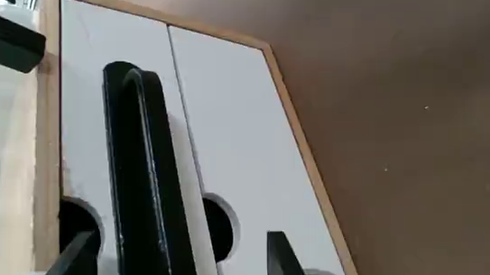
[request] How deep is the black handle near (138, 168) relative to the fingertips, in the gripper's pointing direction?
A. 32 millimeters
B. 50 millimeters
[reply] A.
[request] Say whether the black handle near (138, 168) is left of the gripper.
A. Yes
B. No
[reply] A.
